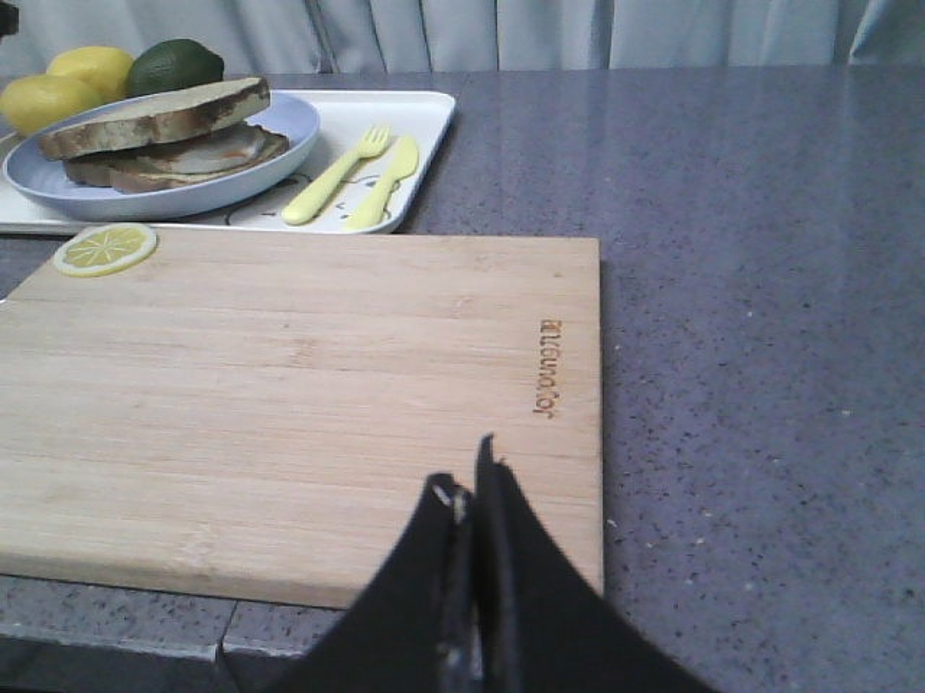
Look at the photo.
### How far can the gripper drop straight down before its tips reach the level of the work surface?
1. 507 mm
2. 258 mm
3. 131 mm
3

